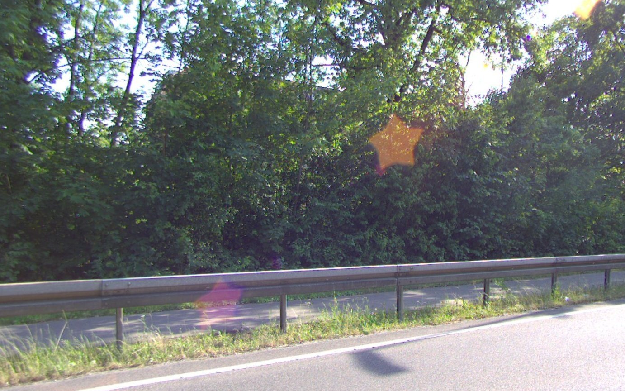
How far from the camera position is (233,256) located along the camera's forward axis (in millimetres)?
9376

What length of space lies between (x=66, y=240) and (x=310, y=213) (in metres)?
5.43

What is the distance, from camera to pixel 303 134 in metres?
11.2

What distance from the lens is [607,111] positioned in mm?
19702

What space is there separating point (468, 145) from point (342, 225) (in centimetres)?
443

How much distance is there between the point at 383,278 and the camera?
650 centimetres

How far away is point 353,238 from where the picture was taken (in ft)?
34.4

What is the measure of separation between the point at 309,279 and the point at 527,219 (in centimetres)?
1086

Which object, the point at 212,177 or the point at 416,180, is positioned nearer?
the point at 212,177

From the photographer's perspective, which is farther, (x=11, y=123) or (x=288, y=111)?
(x=288, y=111)

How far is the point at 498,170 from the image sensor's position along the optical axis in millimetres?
12851

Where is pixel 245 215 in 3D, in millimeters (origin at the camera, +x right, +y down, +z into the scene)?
(-1624, 464, 10835)

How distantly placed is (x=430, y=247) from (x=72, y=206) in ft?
27.7

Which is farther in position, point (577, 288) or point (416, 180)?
point (416, 180)

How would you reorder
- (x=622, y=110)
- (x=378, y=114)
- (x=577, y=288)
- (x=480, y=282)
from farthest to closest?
(x=622, y=110), (x=378, y=114), (x=480, y=282), (x=577, y=288)

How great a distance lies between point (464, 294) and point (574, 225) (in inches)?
372

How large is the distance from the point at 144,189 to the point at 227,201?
279 cm

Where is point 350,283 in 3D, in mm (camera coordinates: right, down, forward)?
(541, 1197, 6255)

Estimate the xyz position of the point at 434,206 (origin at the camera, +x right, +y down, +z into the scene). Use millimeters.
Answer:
(3146, 268, 11310)

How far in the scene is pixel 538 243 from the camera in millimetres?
14802

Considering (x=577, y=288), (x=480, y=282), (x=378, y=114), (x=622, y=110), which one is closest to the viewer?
(x=577, y=288)

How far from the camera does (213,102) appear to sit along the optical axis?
393 inches

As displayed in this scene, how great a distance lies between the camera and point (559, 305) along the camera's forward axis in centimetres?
746
